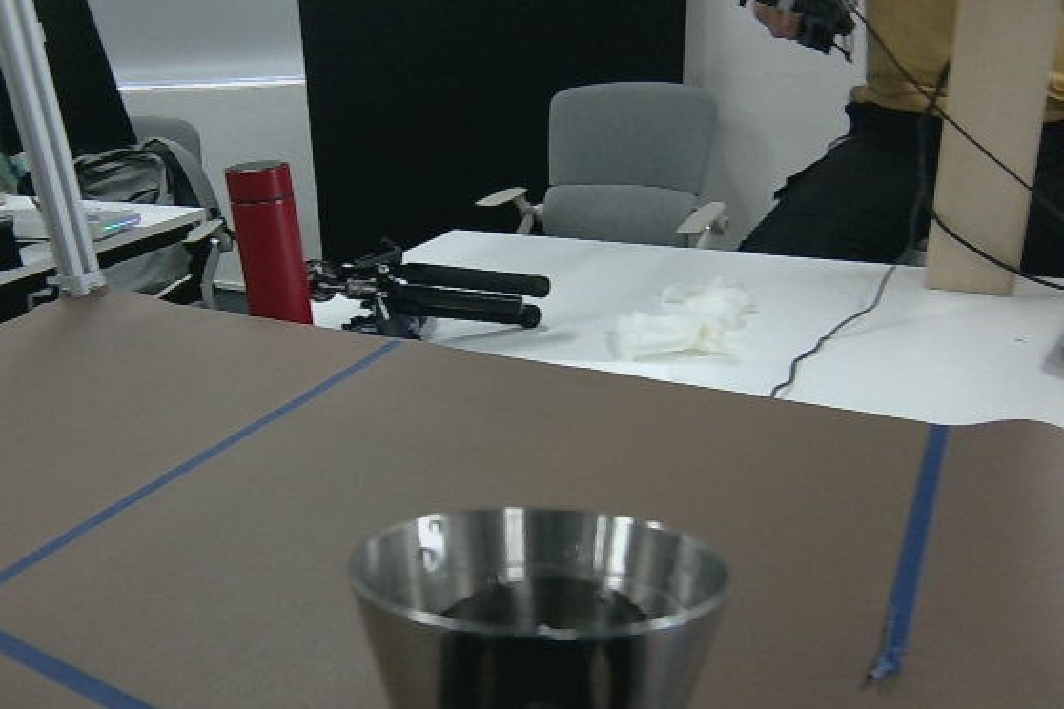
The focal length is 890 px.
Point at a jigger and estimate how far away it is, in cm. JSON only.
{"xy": [540, 639], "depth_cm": 17.0}
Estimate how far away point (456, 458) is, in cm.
54.5
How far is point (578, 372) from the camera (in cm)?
65.1
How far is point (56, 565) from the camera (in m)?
0.468
